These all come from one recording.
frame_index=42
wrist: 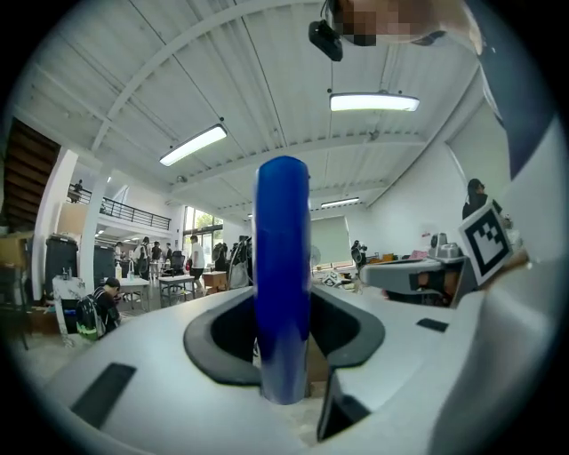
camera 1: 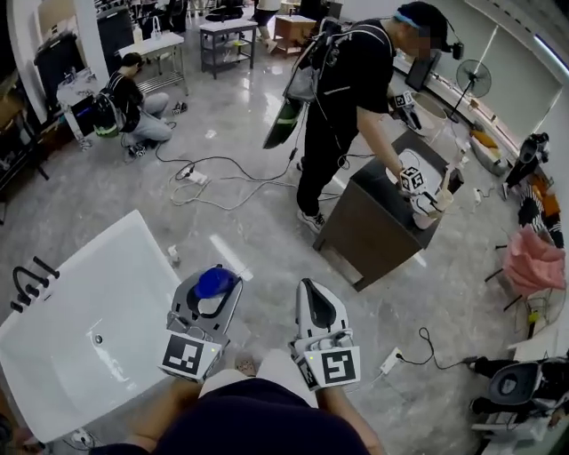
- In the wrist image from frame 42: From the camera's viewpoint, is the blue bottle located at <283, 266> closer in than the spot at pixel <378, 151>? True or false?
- True
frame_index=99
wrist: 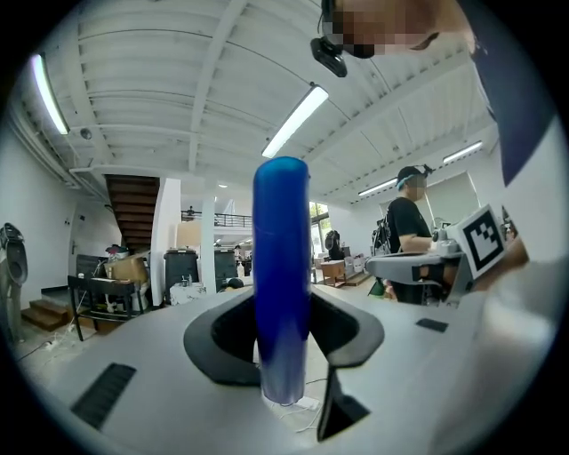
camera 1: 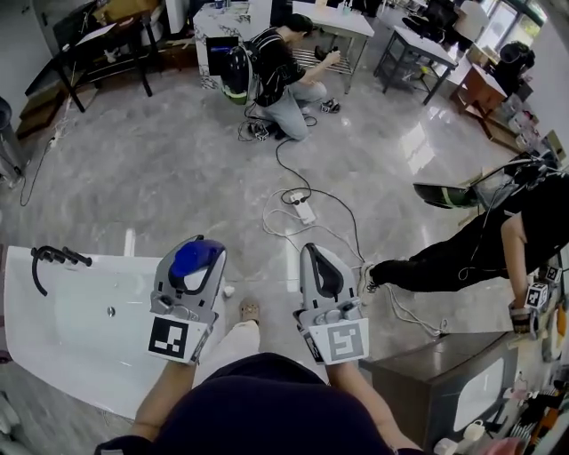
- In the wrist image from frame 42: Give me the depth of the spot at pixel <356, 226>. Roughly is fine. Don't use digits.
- Sixteen feet
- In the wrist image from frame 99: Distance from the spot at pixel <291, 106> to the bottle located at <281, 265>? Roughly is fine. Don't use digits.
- Six feet
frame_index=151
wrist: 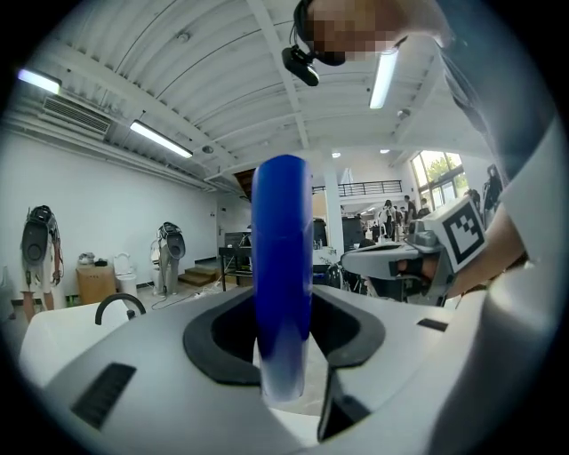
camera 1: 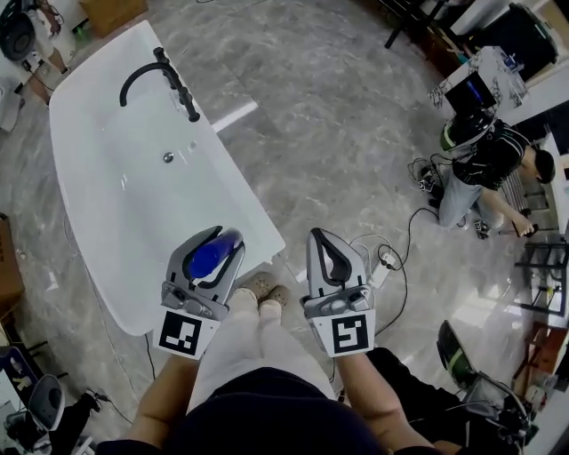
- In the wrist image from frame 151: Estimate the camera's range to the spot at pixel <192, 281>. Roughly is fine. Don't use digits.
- Eight feet
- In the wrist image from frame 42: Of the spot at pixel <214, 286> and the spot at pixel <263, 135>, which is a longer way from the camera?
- The spot at pixel <214, 286>
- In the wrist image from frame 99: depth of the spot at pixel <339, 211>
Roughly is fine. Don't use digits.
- Eighteen feet
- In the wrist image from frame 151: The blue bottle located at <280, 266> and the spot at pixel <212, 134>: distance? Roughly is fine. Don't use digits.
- Nine feet
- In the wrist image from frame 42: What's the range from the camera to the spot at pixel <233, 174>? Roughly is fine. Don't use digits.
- Nine feet
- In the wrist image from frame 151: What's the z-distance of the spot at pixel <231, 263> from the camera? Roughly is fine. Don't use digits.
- Nine feet
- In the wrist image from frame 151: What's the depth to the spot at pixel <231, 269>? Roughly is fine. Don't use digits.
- Nine feet
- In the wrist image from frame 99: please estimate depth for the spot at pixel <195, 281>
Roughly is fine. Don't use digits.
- Seven feet
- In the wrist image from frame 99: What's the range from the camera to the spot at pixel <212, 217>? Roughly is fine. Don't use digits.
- Seven feet
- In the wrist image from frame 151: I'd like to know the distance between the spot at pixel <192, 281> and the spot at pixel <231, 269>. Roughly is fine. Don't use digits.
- Three feet
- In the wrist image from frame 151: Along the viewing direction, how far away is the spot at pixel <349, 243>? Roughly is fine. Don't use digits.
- Eight feet
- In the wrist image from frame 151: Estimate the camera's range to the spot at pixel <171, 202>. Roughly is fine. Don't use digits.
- Nine feet
